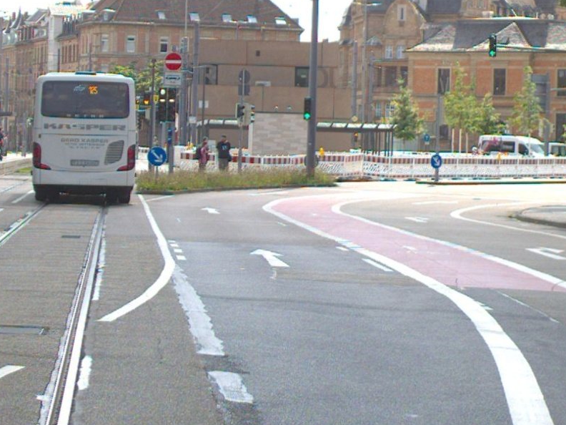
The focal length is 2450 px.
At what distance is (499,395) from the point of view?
641 inches

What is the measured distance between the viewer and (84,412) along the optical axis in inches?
549

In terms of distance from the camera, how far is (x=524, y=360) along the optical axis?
18.9 meters

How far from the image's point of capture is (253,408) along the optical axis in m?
14.5

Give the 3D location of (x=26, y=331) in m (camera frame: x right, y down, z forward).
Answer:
(-2.00, 0.92, 19.07)

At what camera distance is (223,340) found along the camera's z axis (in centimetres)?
1888

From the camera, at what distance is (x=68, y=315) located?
20.8 m

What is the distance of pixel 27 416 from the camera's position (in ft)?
44.1

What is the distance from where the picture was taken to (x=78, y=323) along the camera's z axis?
790 inches

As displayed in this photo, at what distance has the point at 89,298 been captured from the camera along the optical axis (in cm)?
2303
